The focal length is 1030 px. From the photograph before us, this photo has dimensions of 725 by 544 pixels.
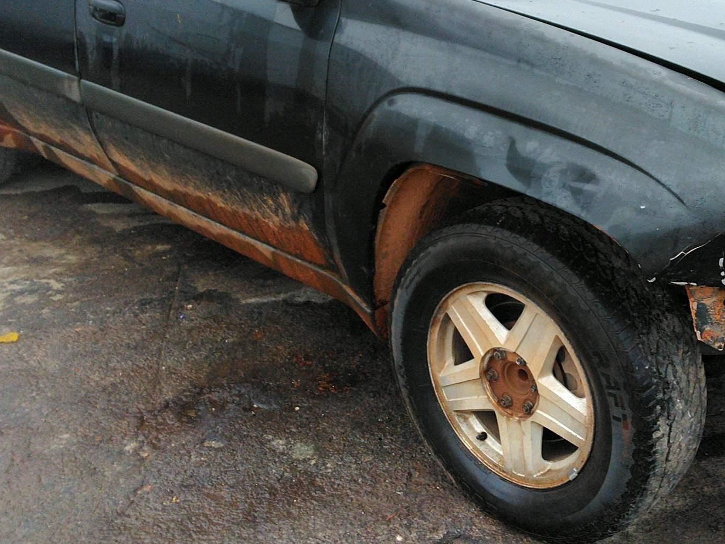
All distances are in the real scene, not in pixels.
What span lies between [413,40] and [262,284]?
1725 millimetres

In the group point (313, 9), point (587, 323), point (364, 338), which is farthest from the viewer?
point (364, 338)

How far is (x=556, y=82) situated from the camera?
2.13 m

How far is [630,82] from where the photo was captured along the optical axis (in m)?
2.04

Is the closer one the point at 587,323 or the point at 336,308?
the point at 587,323

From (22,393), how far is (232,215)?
83 centimetres

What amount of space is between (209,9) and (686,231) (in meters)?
1.60

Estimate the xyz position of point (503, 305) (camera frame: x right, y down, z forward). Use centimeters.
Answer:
(34, 8, 248)

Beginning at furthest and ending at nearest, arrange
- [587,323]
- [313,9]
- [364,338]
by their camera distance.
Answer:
[364,338], [313,9], [587,323]

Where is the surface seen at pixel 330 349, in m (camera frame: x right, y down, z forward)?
(-0.10, 0.25, 3.49)

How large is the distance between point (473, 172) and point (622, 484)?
0.75m

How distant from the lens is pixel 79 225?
459cm

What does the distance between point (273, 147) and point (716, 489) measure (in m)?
1.49

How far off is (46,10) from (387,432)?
6.05 ft

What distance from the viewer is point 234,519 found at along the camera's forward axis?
2683 millimetres

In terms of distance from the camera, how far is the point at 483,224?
2.35 metres

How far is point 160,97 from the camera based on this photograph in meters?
3.18

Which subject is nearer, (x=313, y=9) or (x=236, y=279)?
(x=313, y=9)

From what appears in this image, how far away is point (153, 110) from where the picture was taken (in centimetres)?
323

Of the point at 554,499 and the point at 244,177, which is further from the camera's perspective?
the point at 244,177

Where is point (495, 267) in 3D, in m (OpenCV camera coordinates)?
(0.30, -0.01, 2.31)

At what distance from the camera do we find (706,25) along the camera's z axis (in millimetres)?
2250

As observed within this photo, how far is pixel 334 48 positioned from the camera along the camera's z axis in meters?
2.60
